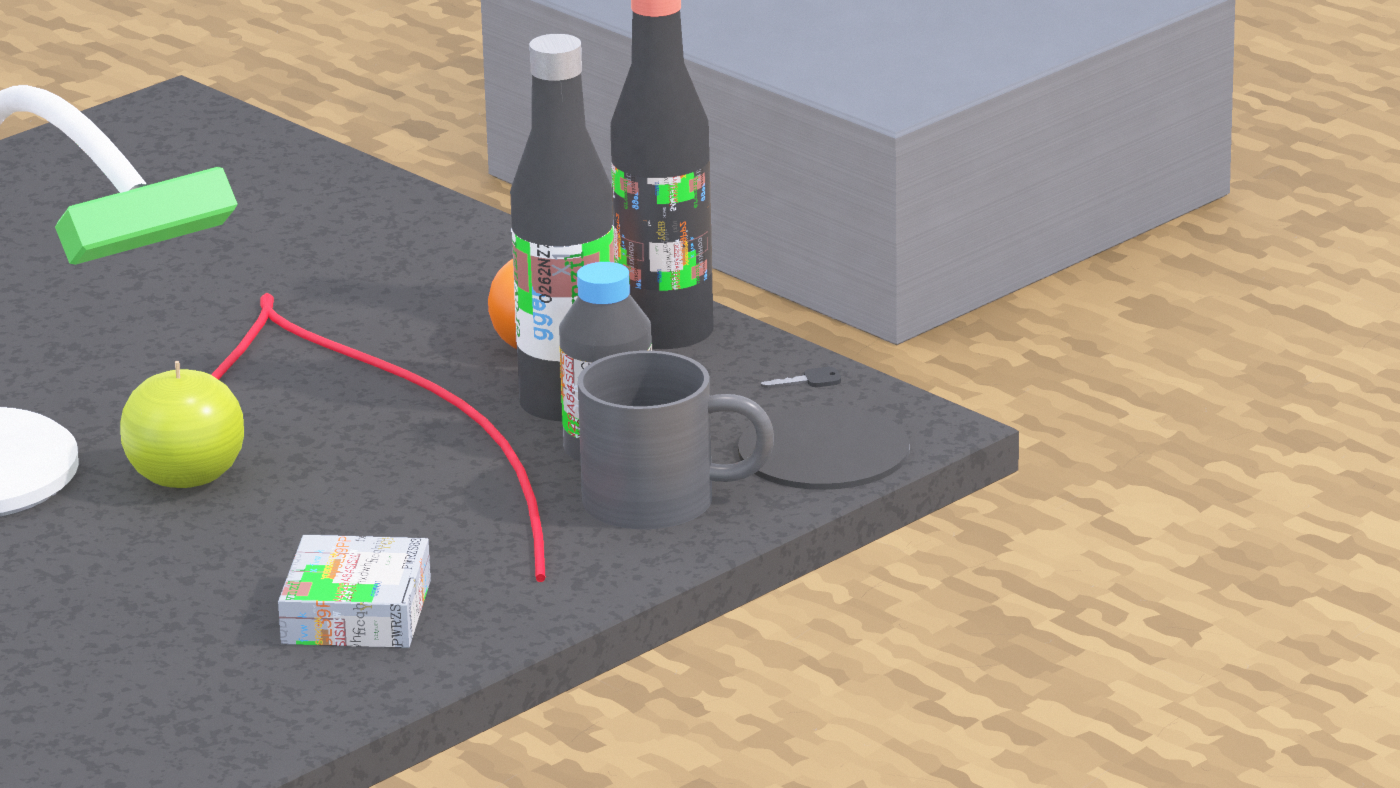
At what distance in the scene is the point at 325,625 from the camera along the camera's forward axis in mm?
2643

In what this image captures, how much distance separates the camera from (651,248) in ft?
9.656

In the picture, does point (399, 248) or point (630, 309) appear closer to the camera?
point (630, 309)

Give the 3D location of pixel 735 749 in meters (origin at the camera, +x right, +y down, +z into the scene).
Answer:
(0.028, 0.277, 3.771)

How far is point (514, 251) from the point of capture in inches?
112.62

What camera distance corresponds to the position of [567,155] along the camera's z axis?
111.14 inches

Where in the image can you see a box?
(354,591)

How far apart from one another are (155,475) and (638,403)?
0.927 ft

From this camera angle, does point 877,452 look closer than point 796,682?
Yes

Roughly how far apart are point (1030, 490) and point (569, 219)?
138.1cm

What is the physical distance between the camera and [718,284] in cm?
453.7

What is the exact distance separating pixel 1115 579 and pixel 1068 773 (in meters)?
0.315

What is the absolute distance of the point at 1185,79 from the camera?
15.034 feet

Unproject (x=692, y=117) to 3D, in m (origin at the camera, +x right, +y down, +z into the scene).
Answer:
(-0.005, -0.167, 2.919)

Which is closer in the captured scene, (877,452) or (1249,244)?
(877,452)

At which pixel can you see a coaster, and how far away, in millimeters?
(829, 447), 2840 millimeters

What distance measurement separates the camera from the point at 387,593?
264.3cm

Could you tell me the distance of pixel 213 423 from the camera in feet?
9.147

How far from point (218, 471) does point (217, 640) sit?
0.567ft
